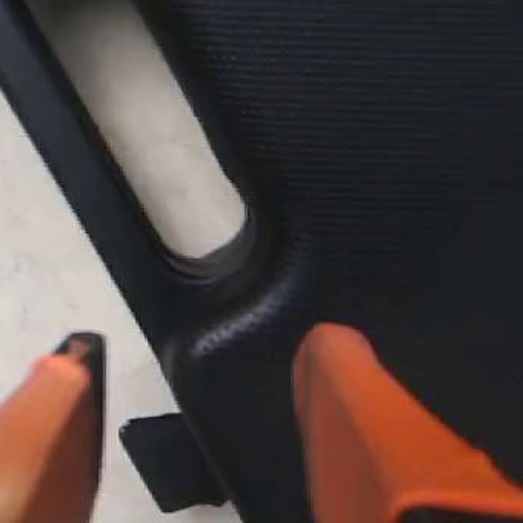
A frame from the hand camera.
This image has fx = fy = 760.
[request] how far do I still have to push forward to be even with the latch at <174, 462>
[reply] Estimated 0.06m.
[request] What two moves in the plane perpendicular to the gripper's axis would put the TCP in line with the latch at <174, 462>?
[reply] The gripper should go 0.01m left and 0.07m down.
